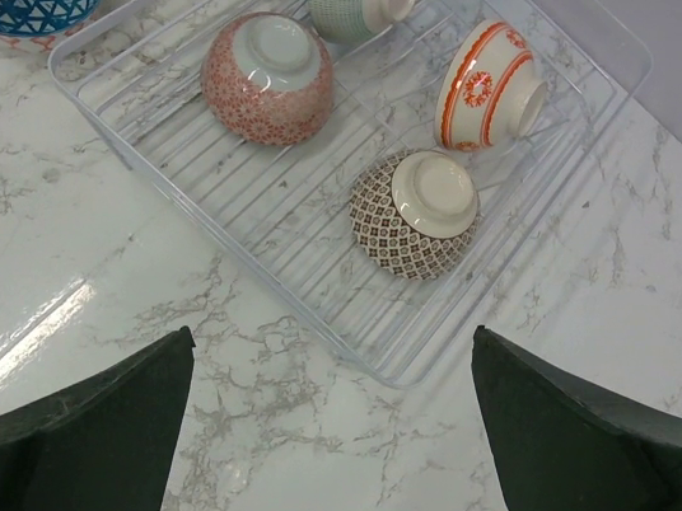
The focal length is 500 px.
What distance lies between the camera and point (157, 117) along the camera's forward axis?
1.414 feet

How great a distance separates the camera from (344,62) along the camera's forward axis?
0.502 meters

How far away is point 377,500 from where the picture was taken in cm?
38.6

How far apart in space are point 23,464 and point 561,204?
541 mm

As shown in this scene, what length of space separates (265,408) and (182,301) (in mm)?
106

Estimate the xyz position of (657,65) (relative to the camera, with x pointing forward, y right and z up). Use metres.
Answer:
(0.569, 0.358, 0.215)

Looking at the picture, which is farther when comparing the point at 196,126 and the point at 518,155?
the point at 518,155

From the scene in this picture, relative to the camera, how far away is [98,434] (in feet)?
0.297

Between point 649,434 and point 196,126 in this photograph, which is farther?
point 196,126

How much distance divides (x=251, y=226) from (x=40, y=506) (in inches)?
14.15

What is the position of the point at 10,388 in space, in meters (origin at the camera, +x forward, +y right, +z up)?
(0.342, -0.233, -0.094)

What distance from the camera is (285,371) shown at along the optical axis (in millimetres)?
396

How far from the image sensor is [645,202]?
560 mm

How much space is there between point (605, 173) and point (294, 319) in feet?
1.278

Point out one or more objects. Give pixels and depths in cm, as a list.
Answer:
- grey-brown bowl [415,214]: 38.2 cm
- orange-red bowl [267,79]: 38.4 cm
- dish rack [276,212]: 43.5 cm

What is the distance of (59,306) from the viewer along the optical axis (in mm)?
366

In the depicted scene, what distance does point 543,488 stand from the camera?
0.323 ft

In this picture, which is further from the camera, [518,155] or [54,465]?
[518,155]
